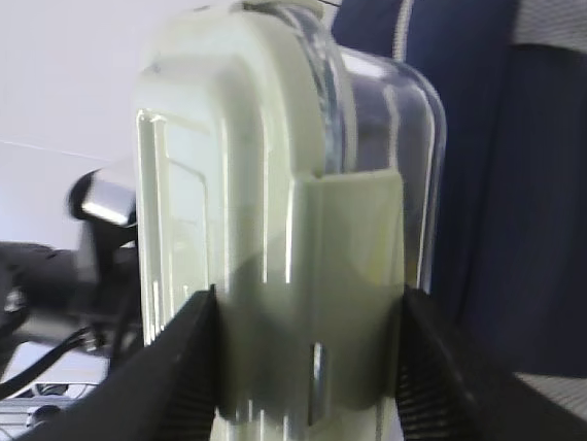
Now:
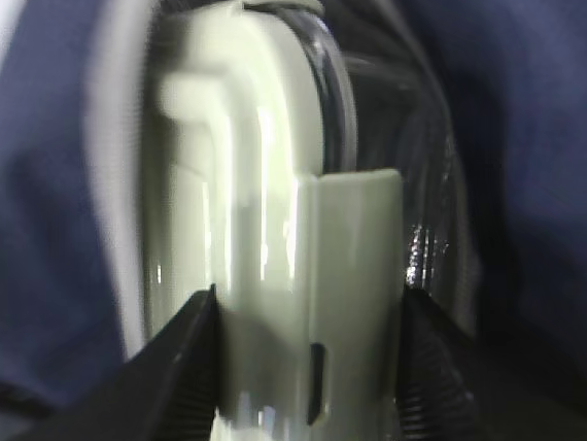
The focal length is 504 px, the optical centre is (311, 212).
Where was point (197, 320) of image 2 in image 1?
on the gripper
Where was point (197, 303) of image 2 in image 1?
on the gripper
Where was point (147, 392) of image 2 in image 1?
on the gripper
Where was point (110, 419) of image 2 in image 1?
on the gripper
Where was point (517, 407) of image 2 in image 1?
on the gripper
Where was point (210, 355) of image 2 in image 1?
on the gripper
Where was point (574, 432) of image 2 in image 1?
on the gripper
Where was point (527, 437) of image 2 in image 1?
on the gripper
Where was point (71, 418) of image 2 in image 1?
on the gripper
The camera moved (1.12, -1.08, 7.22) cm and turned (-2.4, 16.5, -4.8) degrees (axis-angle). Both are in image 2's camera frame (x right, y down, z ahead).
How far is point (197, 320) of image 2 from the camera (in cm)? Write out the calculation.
Same point in image 1: it moves with the camera, so can't triangulate
Estimated depth ≈ 9.8 cm
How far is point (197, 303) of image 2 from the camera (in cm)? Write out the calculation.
Same point in image 1: it moves with the camera, so can't triangulate
Estimated depth ≈ 10.5 cm
